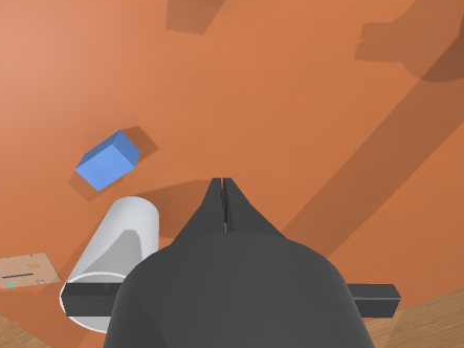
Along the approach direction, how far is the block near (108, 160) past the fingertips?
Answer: The forward offset of the block near (108, 160) from the gripper's fingertips along the gripper's axis is 0.121 metres.
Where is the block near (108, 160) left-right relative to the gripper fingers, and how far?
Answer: The arm's lateral step to align the jaws with the block near (108, 160) is 0.099 metres left.
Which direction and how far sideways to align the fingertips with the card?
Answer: I need to move sideways to line up with the card, and the move is 0.243 metres left.
